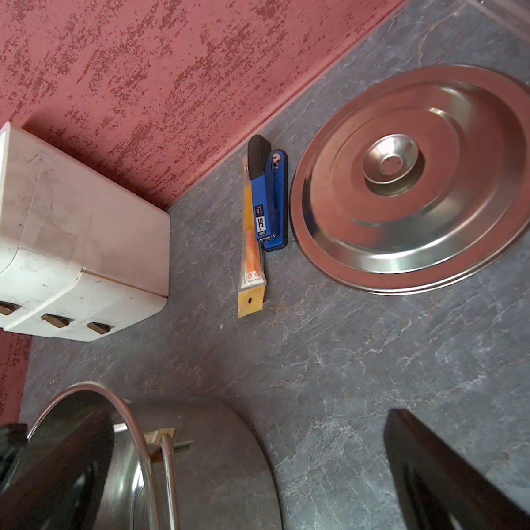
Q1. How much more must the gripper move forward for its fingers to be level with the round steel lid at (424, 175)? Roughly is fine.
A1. Roughly 10 inches.

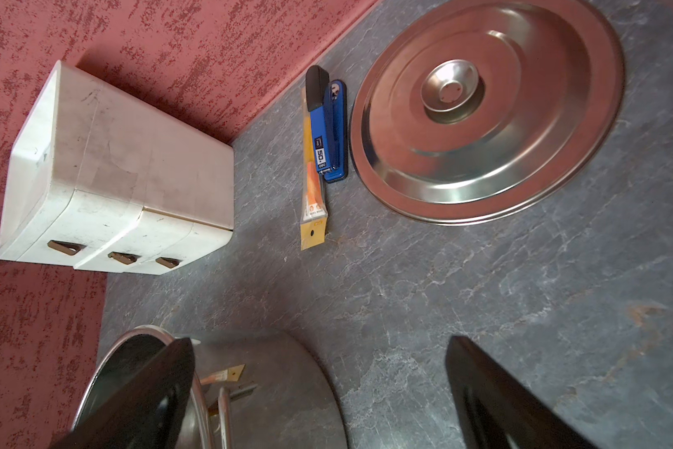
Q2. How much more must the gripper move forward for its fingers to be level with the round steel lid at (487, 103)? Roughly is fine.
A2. Roughly 9 inches.

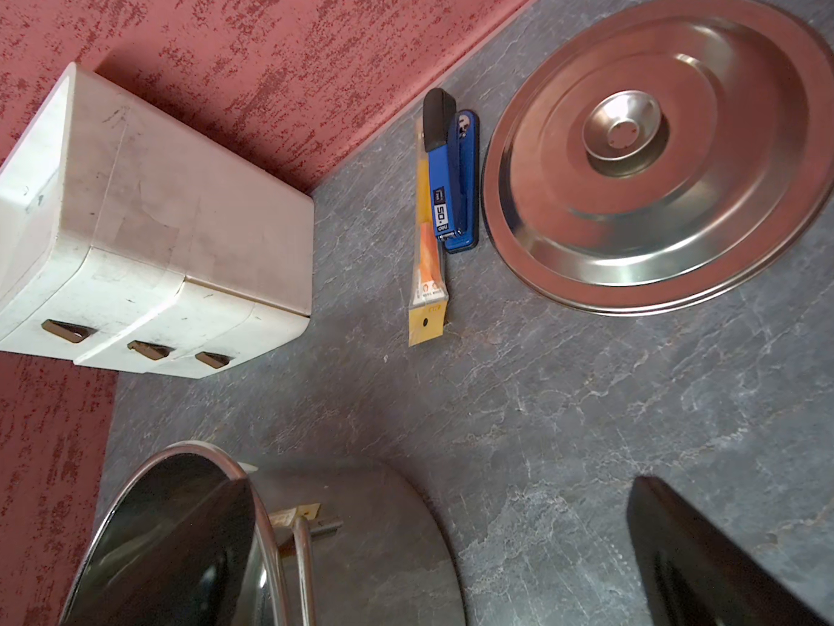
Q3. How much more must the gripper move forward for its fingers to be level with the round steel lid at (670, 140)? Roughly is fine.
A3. Roughly 10 inches.

